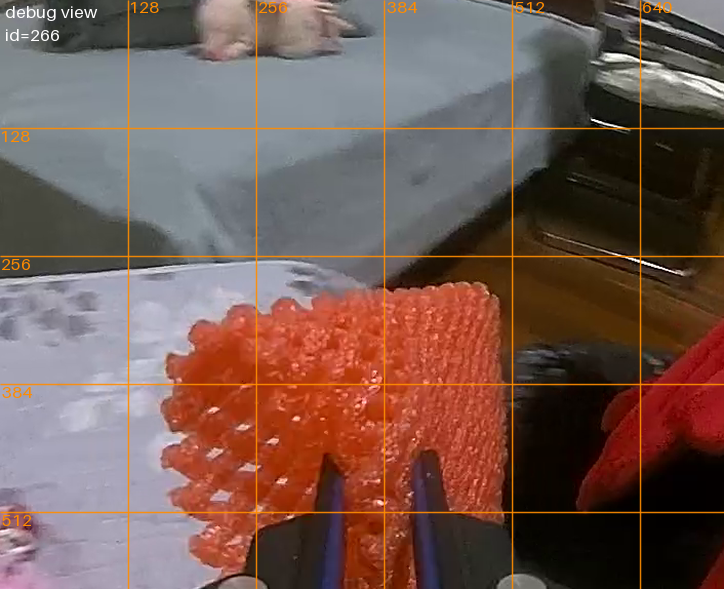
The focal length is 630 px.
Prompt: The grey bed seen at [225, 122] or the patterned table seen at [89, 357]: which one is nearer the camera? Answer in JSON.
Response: {"estimate": "patterned table"}

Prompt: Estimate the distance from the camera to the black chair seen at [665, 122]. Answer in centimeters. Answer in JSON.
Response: {"estimate_cm": 132.5}

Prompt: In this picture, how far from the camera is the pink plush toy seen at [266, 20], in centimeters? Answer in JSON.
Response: {"estimate_cm": 117.4}

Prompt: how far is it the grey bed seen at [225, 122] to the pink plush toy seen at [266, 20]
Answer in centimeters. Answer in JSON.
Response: {"estimate_cm": 44.7}

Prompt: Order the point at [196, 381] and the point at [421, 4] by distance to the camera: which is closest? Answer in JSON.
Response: {"estimate": "point at [196, 381]"}

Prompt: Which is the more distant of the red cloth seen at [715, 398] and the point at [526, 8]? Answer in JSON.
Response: {"estimate": "point at [526, 8]"}

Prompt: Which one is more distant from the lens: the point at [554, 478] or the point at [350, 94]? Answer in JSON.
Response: {"estimate": "point at [350, 94]"}

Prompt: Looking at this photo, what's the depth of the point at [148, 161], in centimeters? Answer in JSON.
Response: {"estimate_cm": 72.6}

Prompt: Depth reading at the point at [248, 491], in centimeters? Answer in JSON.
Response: {"estimate_cm": 12.4}

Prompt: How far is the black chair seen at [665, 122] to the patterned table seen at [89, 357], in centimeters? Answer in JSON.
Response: {"estimate_cm": 137.2}

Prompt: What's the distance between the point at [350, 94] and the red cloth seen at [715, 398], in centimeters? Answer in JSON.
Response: {"estimate_cm": 97.0}

